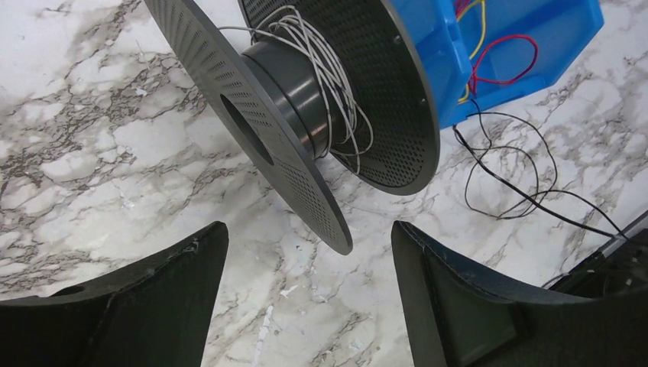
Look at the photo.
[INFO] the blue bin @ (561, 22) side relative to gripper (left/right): right
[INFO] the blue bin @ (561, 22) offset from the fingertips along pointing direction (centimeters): 22.2
